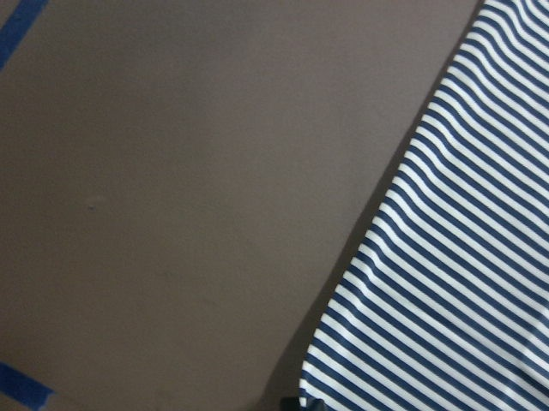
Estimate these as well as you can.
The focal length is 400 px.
Prompt: In this image, is pixel (343, 64) over 3.2 inches away from the camera? (Y/N)
Response: Y

Prompt: What's the as-the-crow-flies distance from pixel (244, 177) to pixel (239, 200)? (in inches)
Response: 0.4

Prompt: how far is pixel (307, 108) from pixel (343, 64) in real life
(in inches)
Response: 1.0

